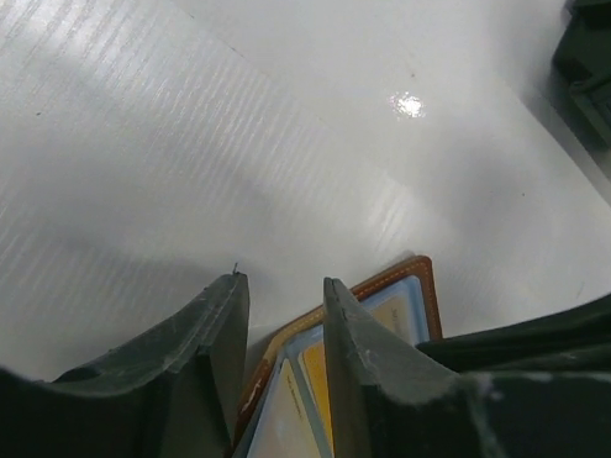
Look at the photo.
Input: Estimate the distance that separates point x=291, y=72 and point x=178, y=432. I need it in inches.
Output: Roughly 6 inches.
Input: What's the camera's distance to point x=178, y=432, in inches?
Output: Close to 3 inches.
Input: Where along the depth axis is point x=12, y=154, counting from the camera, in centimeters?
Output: About 14 centimeters.
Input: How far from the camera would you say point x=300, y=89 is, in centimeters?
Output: The camera is 18 centimeters from point x=300, y=89.
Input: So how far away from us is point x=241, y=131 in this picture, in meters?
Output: 0.17 meters or so.
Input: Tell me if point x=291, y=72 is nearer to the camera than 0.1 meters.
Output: No.
